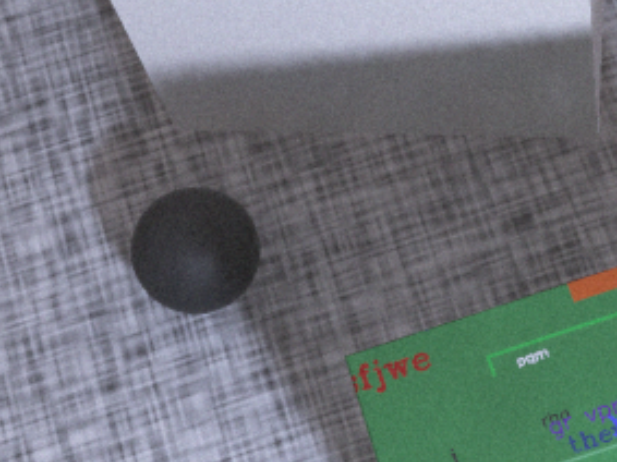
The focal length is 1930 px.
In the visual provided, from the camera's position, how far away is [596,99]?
0.86 metres

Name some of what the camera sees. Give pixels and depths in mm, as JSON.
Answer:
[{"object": "ball", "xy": [195, 249], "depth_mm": 839}, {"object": "box", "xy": [594, 428], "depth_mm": 633}]

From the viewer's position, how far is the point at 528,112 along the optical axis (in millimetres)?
872

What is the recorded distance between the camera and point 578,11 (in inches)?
30.90

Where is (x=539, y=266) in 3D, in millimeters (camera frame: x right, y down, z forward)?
(104, 16, 867)

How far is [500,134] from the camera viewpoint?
895mm

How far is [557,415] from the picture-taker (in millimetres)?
637

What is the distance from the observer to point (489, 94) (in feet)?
2.82

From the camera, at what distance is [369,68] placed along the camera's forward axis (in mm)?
849

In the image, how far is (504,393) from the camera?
644mm
